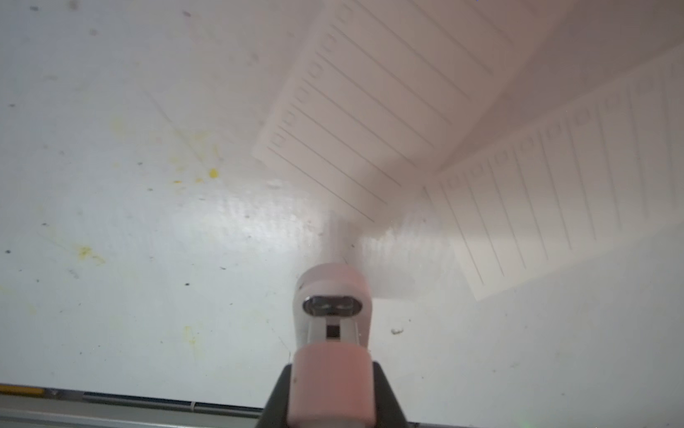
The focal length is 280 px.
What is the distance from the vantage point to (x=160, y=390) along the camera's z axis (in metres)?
0.197

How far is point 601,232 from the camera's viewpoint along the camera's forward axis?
0.130 metres

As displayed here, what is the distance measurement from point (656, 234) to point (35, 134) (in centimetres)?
28.8

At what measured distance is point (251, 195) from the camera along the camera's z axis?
132 millimetres

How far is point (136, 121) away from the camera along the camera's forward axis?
121 millimetres

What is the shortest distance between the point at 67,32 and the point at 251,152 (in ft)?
0.268

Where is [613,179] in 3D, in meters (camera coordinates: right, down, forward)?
(0.115, -0.014, 0.121)

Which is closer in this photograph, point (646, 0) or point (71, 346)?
point (646, 0)

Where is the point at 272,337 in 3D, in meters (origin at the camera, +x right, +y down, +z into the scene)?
(-0.043, 0.071, 0.169)

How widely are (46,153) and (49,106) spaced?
22mm

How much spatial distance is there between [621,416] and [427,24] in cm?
24.7

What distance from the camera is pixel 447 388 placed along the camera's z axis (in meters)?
0.177

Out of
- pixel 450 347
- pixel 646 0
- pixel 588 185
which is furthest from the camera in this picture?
pixel 450 347

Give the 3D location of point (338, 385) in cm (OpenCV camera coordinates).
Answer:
(-0.1, 3.9, 6.8)

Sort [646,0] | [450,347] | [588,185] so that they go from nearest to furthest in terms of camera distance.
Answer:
[646,0], [588,185], [450,347]

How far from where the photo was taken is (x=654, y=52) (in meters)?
0.103

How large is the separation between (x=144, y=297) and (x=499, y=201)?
19.8 cm

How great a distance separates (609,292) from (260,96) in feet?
0.622

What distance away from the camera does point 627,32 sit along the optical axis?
10.1cm

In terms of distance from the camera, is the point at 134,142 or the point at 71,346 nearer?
the point at 134,142

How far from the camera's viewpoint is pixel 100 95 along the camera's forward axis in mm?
118

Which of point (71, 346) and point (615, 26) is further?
point (71, 346)

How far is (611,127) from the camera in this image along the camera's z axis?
113mm
